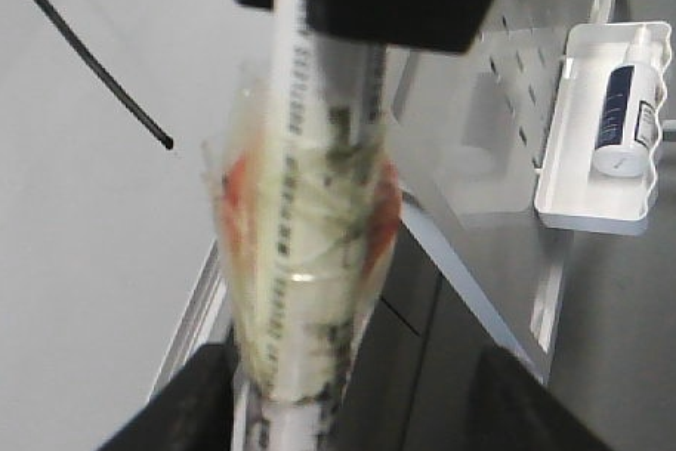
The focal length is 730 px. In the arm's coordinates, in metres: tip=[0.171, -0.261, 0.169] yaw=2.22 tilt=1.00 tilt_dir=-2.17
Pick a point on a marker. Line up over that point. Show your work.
Marker: pixel (305, 308)
Going straight down, the gripper lands at: (349, 396)
Offset right in the picture ≈ 0.003 m
Offset up in the picture ≈ 0.006 m
Picture right, in the arm's axes = (cos(yaw), sin(yaw)) = (cos(2.22), sin(2.22)) = (-0.605, 0.797)
Picture up, in the arm's axes = (-sin(yaw), cos(yaw)) = (-0.797, -0.605)
Move = offset right × picture right + offset up × picture up = 0.003 × (-0.605, 0.797) + 0.006 × (-0.797, -0.605) = (-0.007, -0.001) m
Target = tip + move = (0.171, -0.261) + (-0.007, -0.001) = (0.164, -0.262) m
Length of the move = √((-0.007)² + (-0.001)²) = 0.007 m
Lined up to begin with (within 0.02 m)? 0.007 < 0.02, so yes
